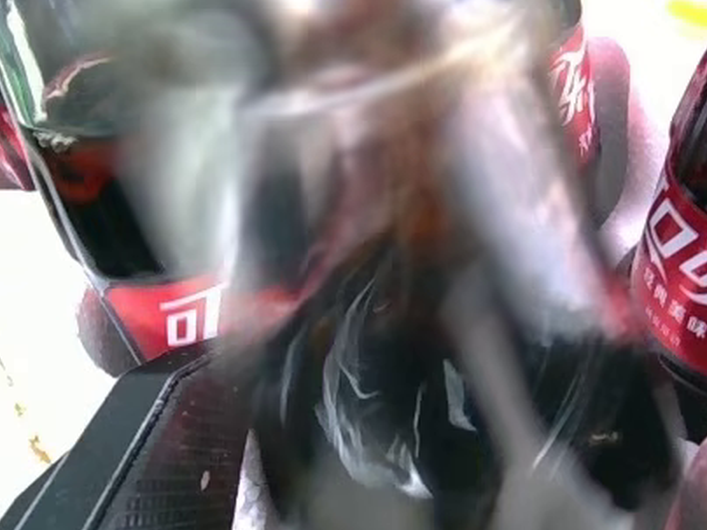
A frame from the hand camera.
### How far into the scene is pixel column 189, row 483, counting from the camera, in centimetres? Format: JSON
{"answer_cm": 7.4}

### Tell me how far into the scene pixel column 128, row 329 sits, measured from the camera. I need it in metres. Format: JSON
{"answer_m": 0.129}

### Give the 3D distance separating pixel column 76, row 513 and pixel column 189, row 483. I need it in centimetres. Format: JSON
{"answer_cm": 1.5}

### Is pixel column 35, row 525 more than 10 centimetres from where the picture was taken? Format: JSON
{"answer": false}

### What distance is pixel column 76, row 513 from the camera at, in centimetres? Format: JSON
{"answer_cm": 6.0}

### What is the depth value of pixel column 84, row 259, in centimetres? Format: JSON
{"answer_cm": 12.0}

